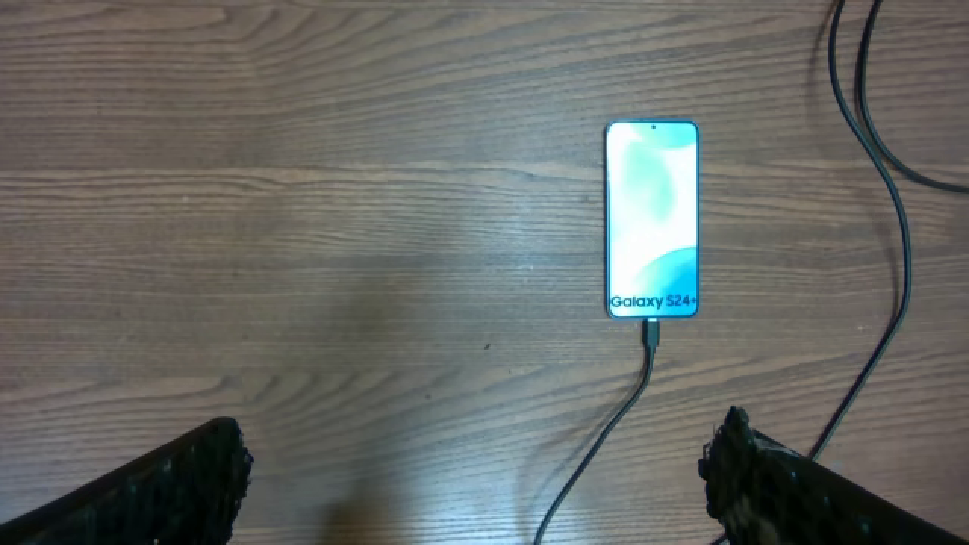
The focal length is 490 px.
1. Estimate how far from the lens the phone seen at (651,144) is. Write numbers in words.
thirty-nine centimetres
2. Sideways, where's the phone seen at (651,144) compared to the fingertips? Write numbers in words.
right by thirteen centimetres
